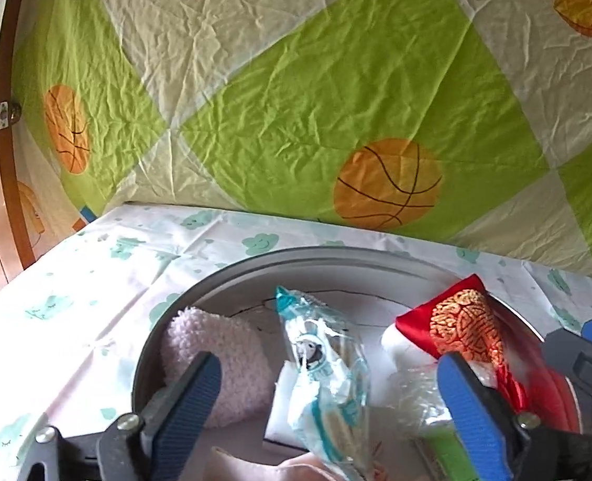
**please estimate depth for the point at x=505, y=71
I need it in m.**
0.306 m

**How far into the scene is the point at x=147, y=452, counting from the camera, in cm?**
6.1 cm

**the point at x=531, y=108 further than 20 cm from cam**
Yes

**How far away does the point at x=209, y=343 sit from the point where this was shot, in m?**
0.177 m

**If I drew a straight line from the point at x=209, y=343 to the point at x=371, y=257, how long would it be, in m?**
0.159 m

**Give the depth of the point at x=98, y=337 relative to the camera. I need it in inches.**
9.3 in

